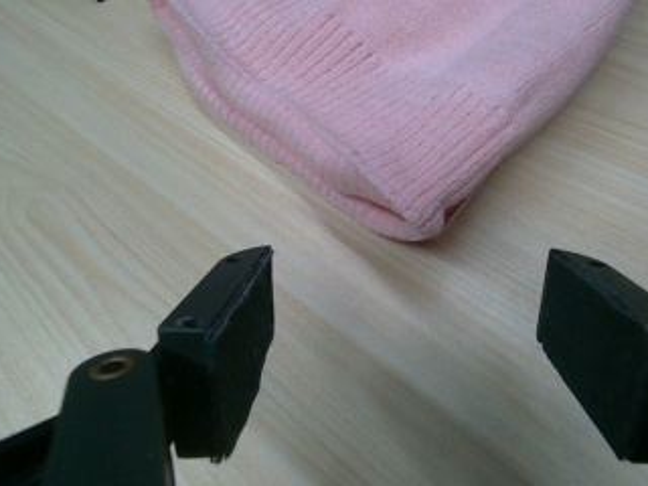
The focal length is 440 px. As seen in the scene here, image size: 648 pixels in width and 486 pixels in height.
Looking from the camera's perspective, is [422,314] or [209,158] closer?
[422,314]

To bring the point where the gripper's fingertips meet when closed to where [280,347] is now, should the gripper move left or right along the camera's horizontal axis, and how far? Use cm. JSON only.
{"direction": "left", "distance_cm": 3.2}

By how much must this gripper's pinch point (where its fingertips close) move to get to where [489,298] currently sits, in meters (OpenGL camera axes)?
(0.031, -0.010, -0.019)

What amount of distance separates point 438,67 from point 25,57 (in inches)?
8.74

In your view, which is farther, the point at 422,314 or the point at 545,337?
the point at 422,314

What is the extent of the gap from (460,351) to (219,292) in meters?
0.078

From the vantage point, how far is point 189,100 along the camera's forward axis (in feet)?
0.666

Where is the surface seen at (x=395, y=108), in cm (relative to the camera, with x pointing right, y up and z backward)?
(2.4, 4.5, -14.5)

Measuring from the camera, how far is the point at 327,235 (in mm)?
153

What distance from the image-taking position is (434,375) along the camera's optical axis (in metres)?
0.123

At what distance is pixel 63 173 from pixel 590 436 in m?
0.215

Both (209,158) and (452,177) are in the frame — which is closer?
(452,177)

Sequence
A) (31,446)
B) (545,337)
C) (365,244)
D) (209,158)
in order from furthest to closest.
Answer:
1. (209,158)
2. (365,244)
3. (545,337)
4. (31,446)

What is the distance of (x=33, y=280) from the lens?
0.172 metres

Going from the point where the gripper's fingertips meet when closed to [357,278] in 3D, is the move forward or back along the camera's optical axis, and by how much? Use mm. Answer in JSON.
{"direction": "forward", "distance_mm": 32}

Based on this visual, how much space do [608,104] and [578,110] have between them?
1.1 centimetres

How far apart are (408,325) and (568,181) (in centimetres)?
7.4

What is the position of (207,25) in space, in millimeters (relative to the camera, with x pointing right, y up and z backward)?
(-47, 89, -183)

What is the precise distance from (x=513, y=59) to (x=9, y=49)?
0.860 feet

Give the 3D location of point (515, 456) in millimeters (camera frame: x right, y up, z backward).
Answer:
(49, -55, -109)

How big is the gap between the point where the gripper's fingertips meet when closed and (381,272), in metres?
0.031

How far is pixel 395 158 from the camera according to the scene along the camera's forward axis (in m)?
0.132

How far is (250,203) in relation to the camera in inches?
6.59

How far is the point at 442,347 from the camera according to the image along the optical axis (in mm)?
127

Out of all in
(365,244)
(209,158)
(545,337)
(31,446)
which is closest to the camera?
(31,446)

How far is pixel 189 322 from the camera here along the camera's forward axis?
0.225 feet

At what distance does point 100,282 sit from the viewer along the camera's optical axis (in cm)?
16.5
